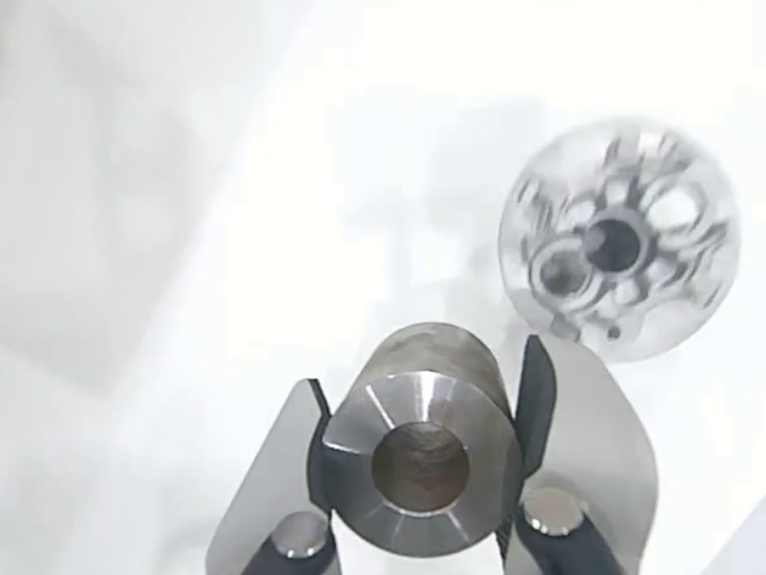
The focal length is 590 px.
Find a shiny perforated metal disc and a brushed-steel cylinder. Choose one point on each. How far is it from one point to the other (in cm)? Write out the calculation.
Shiny perforated metal disc: pixel (618, 252), depth ≈ 13.6 cm
Brushed-steel cylinder: pixel (424, 457), depth ≈ 11.0 cm
Gap in the image plane ≈ 6.1 cm
Depth gap = 13.6 - 11.0 = 2.6 cm
Distance = √(gap in the image plane² + depth gap²) = √(6.1² + 2.6²) = 6.6 cm
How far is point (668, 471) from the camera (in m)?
0.208
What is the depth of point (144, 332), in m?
0.216
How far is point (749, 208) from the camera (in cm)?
19.2
